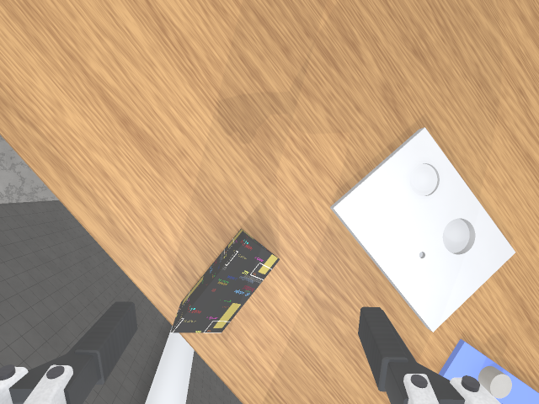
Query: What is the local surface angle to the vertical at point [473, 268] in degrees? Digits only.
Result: 90
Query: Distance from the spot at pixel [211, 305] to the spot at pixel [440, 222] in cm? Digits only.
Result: 27.8
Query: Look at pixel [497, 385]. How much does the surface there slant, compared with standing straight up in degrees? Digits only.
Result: 90
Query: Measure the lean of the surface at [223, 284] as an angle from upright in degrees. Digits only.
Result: 37
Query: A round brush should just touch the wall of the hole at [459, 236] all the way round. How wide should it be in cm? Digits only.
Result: 4.4
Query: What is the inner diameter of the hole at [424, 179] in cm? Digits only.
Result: 3.8
